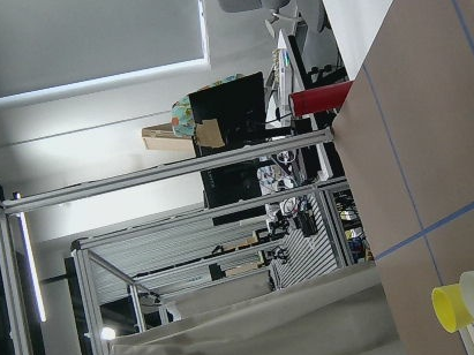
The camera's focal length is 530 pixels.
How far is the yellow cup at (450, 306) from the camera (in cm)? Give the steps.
Real size ≈ 7.0 cm
Endpoints: (442, 287), (459, 329)
Size in pixels = sqrt((459 - 442)^2 + (329 - 287)^2) = 45 px
Distance = focal length * real size / size in pixels = 530 * 7.0 / 45 = 82.4 cm
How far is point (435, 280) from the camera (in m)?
1.11
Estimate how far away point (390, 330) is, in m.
2.04
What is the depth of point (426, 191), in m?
1.04
